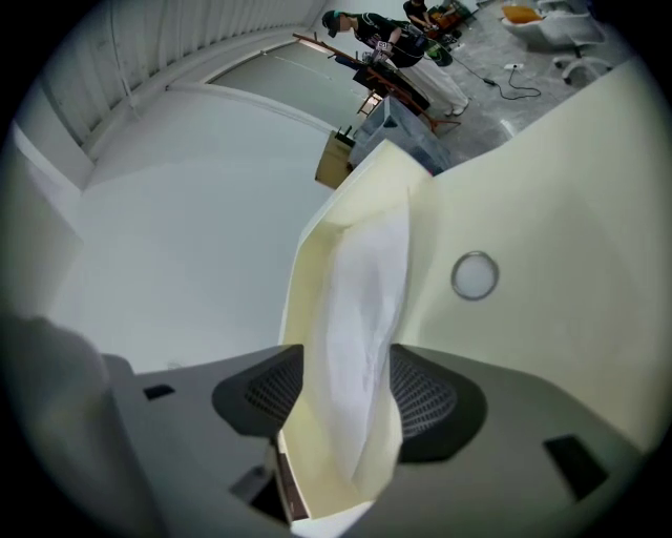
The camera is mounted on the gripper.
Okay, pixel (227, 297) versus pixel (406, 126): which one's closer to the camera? pixel (227, 297)
